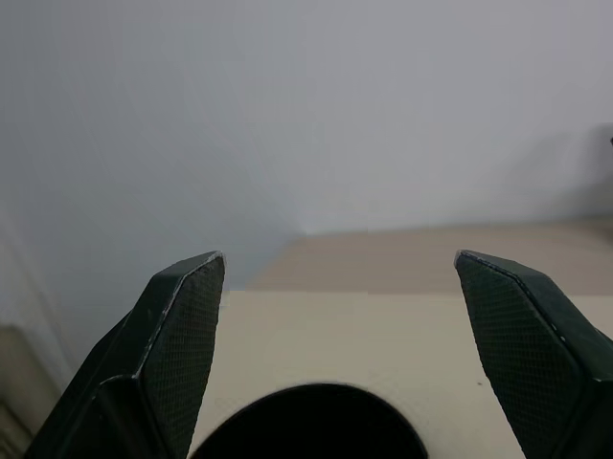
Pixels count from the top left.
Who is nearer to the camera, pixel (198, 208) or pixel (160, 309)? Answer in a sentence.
Between pixel (198, 208) and pixel (160, 309), the one closer to the camera is pixel (160, 309).
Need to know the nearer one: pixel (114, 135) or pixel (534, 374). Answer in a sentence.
Of the two, pixel (114, 135) and pixel (534, 374), the one nearest the camera is pixel (534, 374).
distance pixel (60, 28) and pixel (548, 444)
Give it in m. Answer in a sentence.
Pixel (548, 444) lies at a distance from pixel (60, 28) of about 0.968 m.
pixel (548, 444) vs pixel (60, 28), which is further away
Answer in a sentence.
Given pixel (548, 444) and pixel (60, 28), the farther one from the lens is pixel (60, 28).
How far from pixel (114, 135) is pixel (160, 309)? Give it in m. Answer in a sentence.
The 3D distance between pixel (160, 309) and pixel (114, 135) comes to 0.837 m.
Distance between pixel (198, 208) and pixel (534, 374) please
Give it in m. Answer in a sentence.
The distance from pixel (198, 208) to pixel (534, 374) is 0.760 m.
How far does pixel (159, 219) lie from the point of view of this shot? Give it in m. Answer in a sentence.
Pixel (159, 219) has a depth from the camera of 0.816 m.
